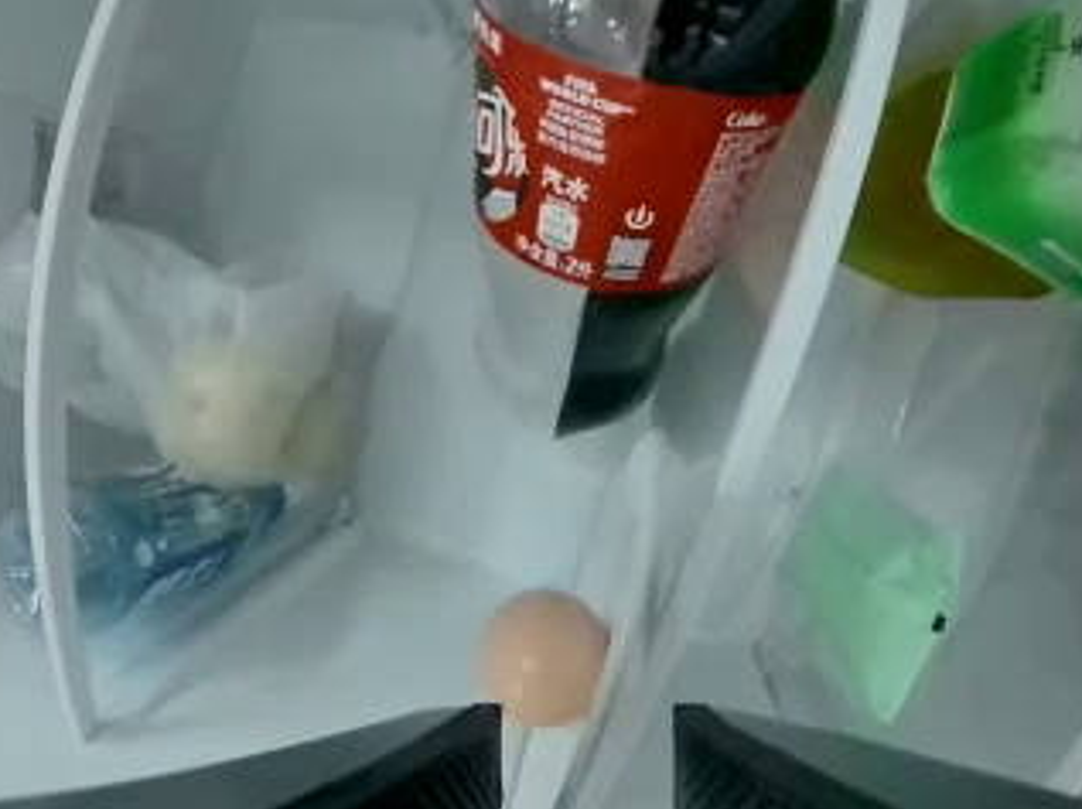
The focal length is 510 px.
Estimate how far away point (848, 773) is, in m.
0.072
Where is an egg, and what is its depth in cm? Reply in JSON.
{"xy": [544, 646], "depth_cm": 14.1}
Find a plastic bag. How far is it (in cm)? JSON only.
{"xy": [186, 356], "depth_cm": 22.6}
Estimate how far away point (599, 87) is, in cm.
11.2
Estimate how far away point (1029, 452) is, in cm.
33.8
